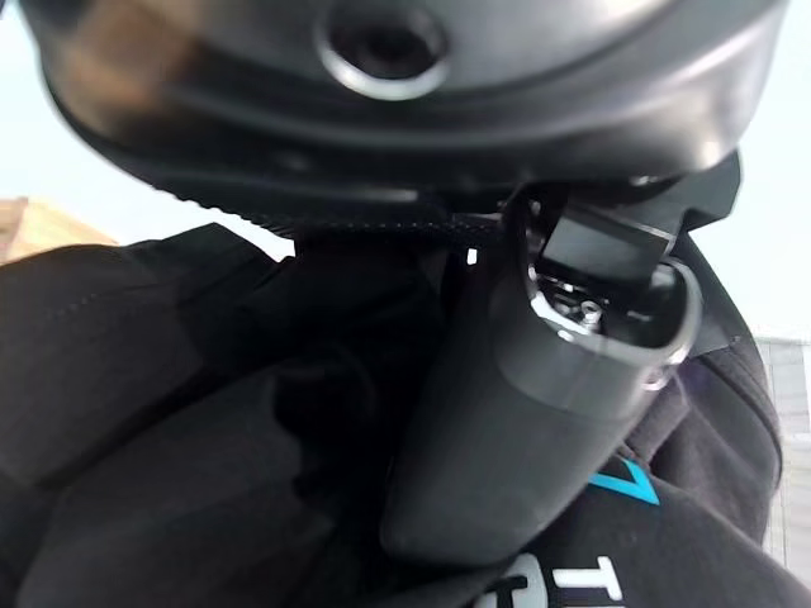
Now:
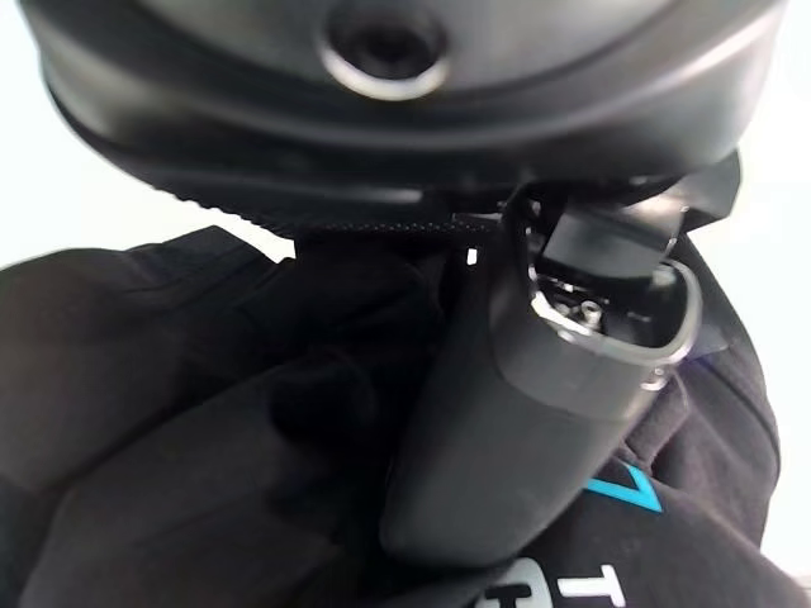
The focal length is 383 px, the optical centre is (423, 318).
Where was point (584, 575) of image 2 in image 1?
moved
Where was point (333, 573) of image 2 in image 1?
moved
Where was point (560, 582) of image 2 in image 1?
moved
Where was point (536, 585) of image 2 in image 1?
moved
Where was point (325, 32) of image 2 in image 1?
on the gripper
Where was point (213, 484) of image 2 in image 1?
moved
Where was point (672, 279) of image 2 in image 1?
on the gripper
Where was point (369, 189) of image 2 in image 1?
on the gripper
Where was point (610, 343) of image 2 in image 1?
on the gripper
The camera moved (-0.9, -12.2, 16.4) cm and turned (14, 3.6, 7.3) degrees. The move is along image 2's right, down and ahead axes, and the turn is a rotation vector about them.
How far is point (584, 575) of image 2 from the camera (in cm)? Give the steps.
Same point in image 1: it moved, so can't triangulate
Depth ~ 7.6 cm
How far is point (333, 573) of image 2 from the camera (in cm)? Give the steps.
Same point in image 1: it moved, so can't triangulate
Depth ~ 7.8 cm
